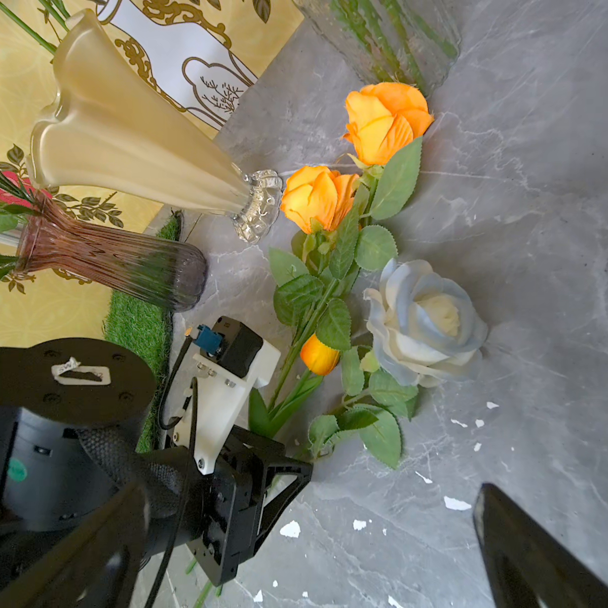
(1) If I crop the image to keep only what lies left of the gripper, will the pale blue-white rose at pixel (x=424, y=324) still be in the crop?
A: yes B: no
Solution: B
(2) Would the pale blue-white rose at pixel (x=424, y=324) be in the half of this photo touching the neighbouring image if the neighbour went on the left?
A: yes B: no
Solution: B
